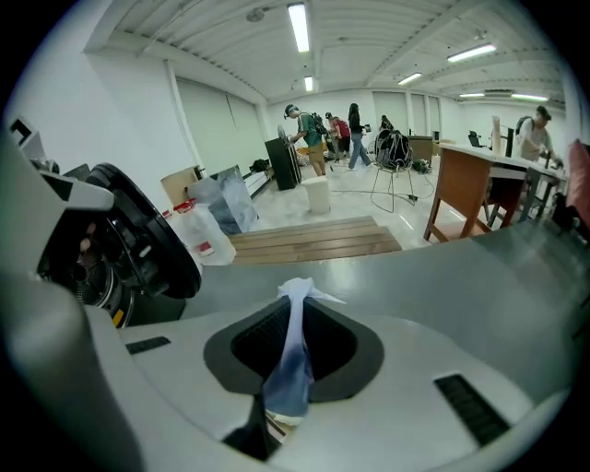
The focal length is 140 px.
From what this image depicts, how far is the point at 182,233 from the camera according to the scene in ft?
2.484

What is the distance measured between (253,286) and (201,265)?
0.479 m

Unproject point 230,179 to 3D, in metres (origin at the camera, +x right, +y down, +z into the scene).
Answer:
(-0.765, -0.574, 1.449)

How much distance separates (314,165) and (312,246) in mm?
2122

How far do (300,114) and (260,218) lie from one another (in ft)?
6.230

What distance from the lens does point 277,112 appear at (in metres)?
4.110

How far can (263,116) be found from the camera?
3928 mm

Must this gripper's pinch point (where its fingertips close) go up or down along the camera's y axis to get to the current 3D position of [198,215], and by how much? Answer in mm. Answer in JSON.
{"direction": "up", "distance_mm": 146}

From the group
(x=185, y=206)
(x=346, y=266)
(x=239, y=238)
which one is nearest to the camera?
(x=346, y=266)

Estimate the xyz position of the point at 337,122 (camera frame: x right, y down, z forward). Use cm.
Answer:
(107.5, -289.8, 313.2)

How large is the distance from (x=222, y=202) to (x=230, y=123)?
2486mm

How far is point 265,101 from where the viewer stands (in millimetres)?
3960

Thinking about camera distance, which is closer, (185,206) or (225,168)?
(185,206)

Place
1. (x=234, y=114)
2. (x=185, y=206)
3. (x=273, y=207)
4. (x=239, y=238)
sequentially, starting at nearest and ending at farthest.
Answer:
1. (x=185, y=206)
2. (x=239, y=238)
3. (x=273, y=207)
4. (x=234, y=114)

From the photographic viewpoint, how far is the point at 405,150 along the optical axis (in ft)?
3.694

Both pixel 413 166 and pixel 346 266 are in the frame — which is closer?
pixel 346 266

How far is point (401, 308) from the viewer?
0.374 m

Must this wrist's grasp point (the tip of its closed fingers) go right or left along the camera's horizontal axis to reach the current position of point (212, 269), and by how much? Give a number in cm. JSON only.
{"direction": "left", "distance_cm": 53.9}

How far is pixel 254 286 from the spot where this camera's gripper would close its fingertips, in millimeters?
596

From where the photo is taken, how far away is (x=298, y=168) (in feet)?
10.466

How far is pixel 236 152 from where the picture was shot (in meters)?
2.747

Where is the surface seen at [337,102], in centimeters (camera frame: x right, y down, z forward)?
(136.6, -434.4, 368.4)

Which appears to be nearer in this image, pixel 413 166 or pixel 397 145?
pixel 397 145

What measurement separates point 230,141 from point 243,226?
87.01 inches

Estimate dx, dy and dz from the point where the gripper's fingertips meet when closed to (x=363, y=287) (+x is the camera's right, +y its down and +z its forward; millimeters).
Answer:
(262, 171, 382)

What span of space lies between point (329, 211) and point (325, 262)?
44.56 inches

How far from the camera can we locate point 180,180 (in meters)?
1.259
